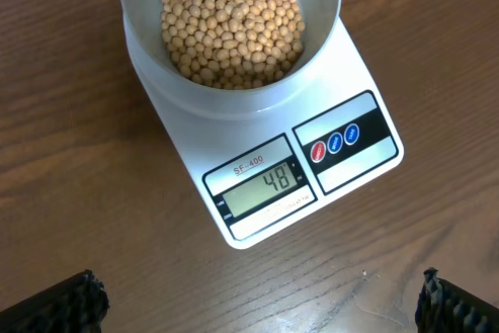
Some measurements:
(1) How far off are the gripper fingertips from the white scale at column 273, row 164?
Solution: 5.9 in
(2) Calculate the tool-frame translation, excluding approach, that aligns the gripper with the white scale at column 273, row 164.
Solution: right 0.3 in, then down 0.9 in
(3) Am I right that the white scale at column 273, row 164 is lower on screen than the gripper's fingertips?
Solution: no
